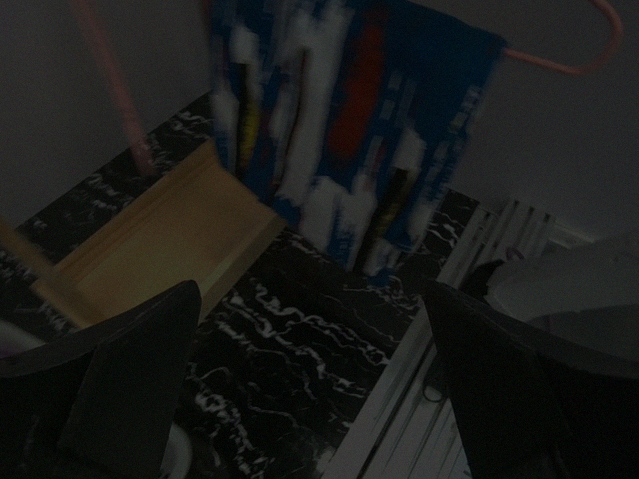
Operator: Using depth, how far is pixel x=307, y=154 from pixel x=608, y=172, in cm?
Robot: Roughly 55.6 cm.
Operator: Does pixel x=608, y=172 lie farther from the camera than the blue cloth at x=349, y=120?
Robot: Yes.
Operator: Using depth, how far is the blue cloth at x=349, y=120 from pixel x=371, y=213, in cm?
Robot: Roughly 7.7 cm.
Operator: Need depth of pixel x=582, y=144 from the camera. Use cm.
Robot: Roughly 61.8 cm.
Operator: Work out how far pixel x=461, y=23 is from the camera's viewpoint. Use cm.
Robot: Roughly 24.3 cm.
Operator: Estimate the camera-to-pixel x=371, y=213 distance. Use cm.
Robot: Roughly 32.7 cm.
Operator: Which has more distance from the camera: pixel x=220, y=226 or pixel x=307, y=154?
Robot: Pixel x=220, y=226.
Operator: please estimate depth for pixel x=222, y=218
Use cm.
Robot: Roughly 72.6 cm.
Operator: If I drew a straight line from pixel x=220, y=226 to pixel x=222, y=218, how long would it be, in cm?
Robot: Roughly 1.9 cm.
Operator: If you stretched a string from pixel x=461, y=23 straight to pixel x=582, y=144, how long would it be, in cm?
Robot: Roughly 50.1 cm.
